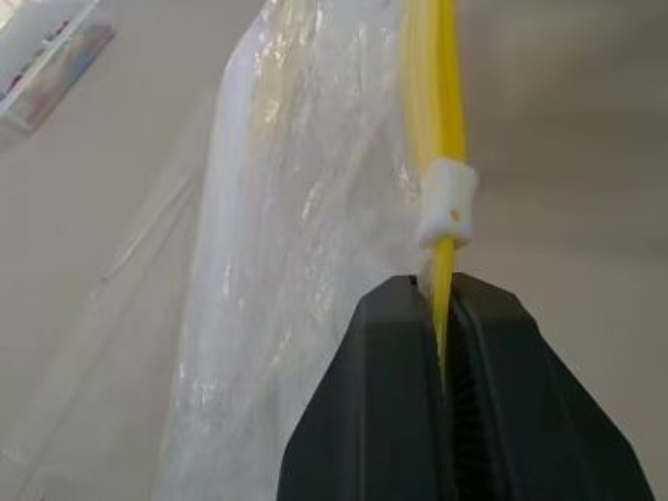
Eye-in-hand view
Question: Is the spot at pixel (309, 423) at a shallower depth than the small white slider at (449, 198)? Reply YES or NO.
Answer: YES.

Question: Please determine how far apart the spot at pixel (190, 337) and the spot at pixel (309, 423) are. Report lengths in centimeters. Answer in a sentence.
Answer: Measured in 3D, the distance from the spot at pixel (190, 337) to the spot at pixel (309, 423) is 16.4 centimetres.

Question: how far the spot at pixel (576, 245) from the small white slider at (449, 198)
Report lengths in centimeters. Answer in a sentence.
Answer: Going straight from the spot at pixel (576, 245) to the small white slider at (449, 198) covers 8.6 centimetres.

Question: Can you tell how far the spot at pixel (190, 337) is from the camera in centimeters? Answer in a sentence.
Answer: The spot at pixel (190, 337) appears at a camera distance of 22.8 centimetres.

